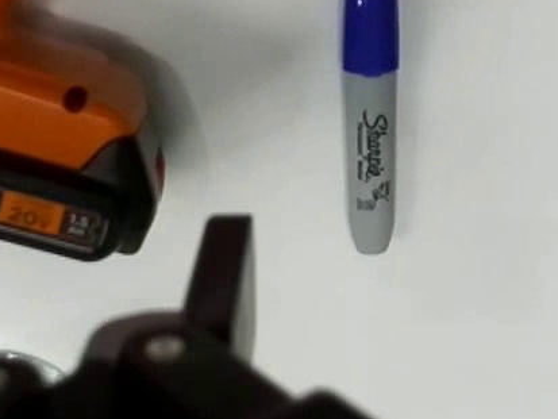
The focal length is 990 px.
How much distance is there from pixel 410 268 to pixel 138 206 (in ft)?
0.475

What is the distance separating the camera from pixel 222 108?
1.309 feet

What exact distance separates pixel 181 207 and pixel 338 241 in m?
0.069

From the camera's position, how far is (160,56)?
0.387 metres

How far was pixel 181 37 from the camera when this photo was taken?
1.258 feet

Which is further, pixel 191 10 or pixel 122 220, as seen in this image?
pixel 191 10

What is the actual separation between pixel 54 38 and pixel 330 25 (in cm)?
10.5

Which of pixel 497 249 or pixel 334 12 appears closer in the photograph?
pixel 334 12

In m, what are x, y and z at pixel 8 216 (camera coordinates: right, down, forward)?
(-0.090, 0.002, 0.337)

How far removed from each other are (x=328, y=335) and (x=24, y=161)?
177 mm

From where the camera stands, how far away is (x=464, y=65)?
0.394 meters

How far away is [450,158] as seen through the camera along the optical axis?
16.33 inches

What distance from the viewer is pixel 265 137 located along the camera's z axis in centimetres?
40.6

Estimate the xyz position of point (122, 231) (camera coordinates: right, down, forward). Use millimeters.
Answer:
(-53, 7, 344)

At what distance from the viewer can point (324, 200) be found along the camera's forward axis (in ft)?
1.386

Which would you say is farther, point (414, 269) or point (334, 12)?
point (414, 269)

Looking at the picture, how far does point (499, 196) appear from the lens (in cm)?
42.4

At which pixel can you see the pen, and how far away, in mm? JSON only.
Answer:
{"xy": [370, 97], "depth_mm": 381}
